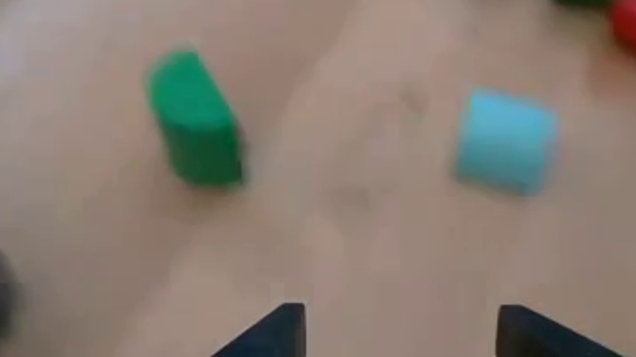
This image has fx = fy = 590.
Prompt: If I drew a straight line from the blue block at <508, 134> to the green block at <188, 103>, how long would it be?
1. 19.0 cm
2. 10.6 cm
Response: 2. 10.6 cm

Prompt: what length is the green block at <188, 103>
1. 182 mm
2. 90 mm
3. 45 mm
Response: 3. 45 mm

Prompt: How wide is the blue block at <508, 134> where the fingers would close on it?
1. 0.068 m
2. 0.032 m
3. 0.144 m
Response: 2. 0.032 m

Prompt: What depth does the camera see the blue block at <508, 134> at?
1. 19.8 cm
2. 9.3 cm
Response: 1. 19.8 cm

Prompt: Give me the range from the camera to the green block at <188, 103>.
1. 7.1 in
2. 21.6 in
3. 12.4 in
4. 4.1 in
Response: 1. 7.1 in

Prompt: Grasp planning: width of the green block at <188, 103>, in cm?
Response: 2.4 cm

